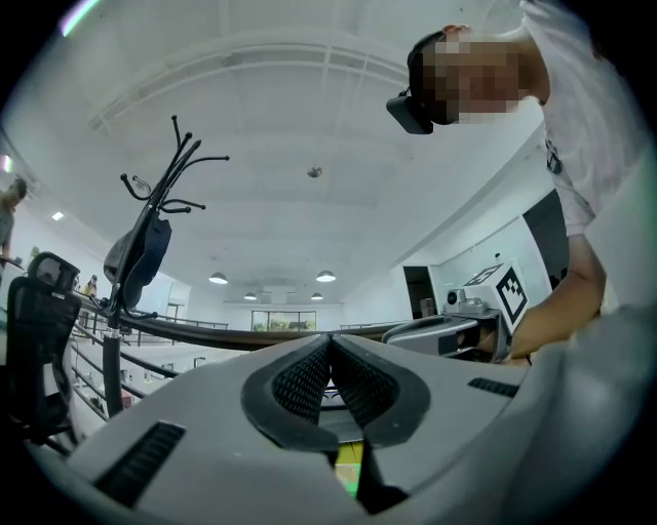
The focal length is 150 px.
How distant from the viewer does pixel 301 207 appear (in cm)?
369.0

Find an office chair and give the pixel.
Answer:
(40, 308)

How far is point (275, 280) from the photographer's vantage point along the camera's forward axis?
6.174m

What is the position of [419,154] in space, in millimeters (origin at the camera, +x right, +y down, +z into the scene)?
(1726, -2078, 2350)

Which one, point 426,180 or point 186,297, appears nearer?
point 426,180

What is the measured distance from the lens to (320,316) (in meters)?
6.691

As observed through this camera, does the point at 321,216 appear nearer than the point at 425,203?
No

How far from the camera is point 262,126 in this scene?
74.56 inches

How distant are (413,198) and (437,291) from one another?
2916mm

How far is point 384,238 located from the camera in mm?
3719

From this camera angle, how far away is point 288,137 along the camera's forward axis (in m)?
2.149

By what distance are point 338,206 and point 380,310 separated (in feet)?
10.521

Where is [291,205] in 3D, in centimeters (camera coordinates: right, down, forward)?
(-91.1, -141.1, 360.4)

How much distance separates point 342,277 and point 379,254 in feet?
8.512

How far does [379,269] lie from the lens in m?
3.986

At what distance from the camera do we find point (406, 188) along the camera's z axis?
285.6 cm

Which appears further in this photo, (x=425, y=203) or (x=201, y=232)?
(x=201, y=232)

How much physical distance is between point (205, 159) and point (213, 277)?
13.996ft
